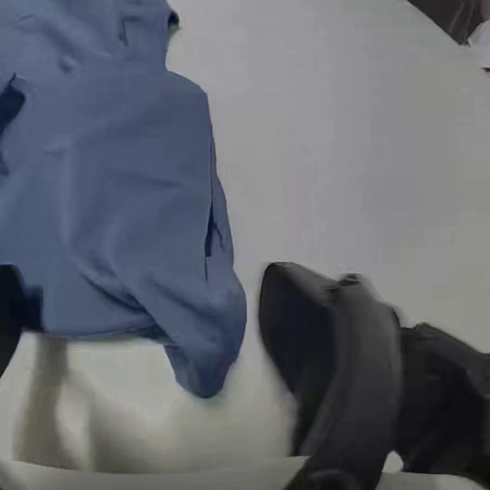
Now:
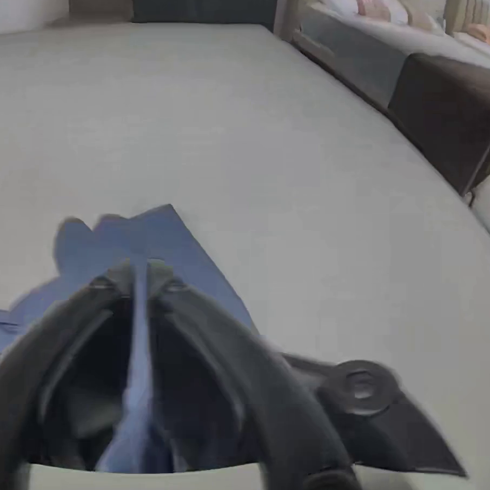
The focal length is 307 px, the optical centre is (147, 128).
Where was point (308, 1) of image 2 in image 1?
out of view
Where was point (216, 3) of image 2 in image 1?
out of view
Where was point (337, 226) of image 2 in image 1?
out of view
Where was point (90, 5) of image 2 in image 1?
out of view
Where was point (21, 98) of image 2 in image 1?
out of view
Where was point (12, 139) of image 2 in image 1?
out of view
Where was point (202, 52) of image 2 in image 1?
out of view
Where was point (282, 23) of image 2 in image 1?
out of view
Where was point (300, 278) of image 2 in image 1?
out of view
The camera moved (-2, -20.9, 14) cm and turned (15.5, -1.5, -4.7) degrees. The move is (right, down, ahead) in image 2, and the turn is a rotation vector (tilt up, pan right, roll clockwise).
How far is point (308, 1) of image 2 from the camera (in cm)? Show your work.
Same point in image 1: out of view, so can't triangulate
Depth by eye: about 225.5 cm
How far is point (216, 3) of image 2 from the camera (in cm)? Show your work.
Same point in image 1: out of view, so can't triangulate
Depth by eye: about 253.9 cm
